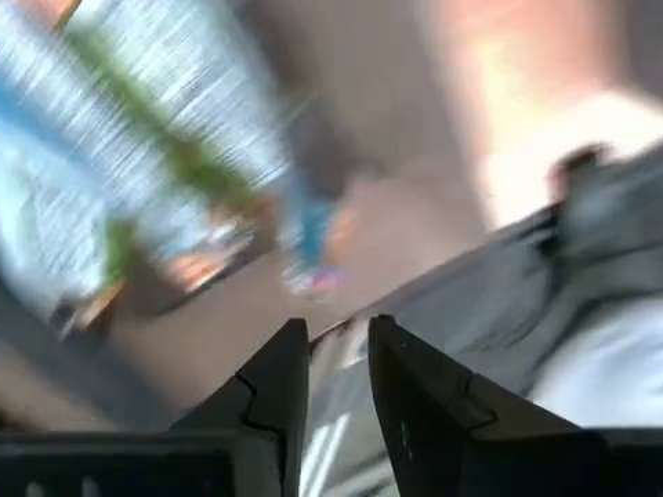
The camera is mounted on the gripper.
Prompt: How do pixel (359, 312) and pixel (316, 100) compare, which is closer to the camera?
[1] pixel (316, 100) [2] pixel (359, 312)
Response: 1

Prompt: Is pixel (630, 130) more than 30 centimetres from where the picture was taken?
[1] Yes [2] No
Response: 2

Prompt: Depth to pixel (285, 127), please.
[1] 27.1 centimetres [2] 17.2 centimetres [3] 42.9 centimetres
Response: 2

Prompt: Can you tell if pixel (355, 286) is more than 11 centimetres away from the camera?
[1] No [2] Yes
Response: 2

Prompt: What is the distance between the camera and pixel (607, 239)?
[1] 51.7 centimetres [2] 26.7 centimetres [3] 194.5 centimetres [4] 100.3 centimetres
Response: 2

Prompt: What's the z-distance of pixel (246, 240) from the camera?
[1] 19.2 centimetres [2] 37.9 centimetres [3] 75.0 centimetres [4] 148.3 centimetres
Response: 1

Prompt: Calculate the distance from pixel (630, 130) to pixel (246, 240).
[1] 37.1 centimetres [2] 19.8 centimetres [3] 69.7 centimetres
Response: 2

